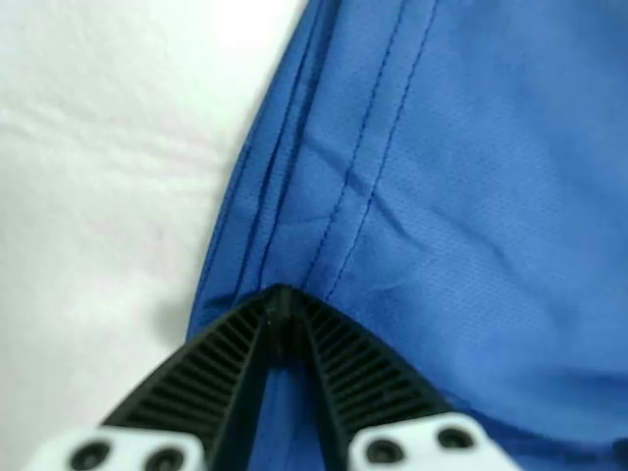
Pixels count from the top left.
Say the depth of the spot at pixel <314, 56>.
10.3 centimeters.
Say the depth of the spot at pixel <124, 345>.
12.3 centimeters.
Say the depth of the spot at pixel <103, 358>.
12.4 centimeters.
